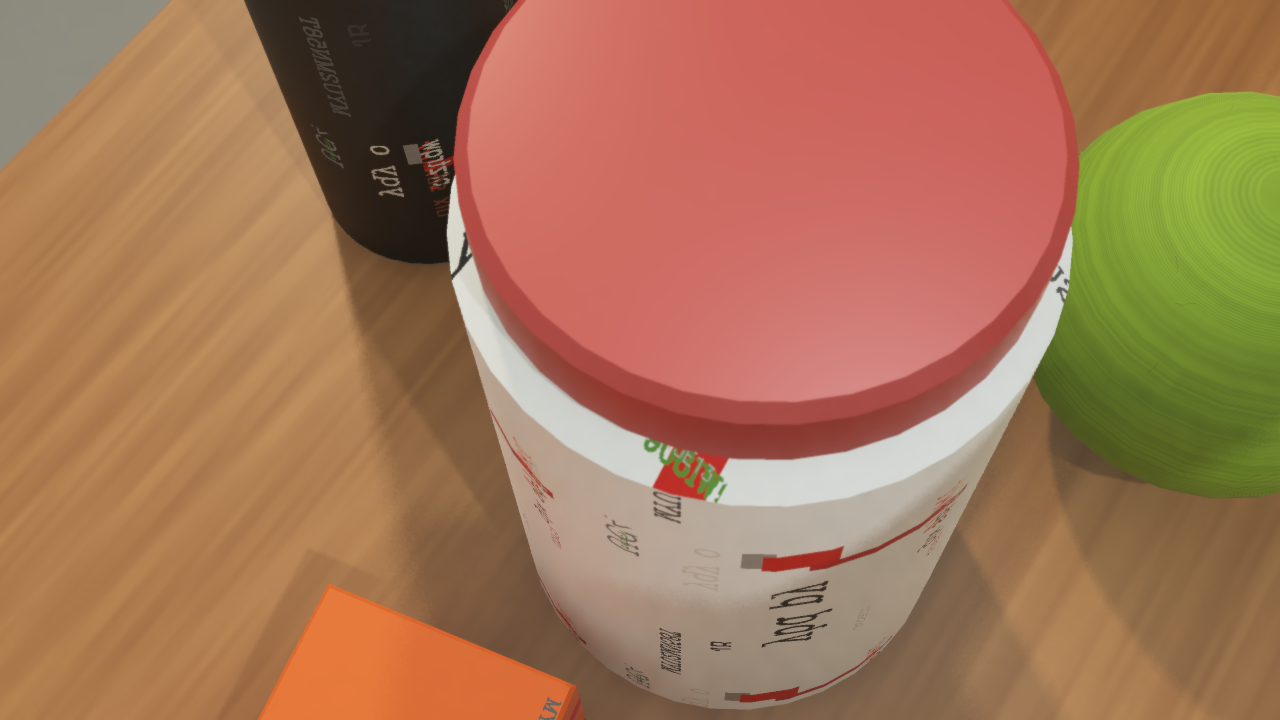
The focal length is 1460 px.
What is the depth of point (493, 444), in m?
0.32
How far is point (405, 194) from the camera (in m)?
0.31
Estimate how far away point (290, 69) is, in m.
0.28
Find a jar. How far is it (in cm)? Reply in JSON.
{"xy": [755, 311], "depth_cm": 17.3}
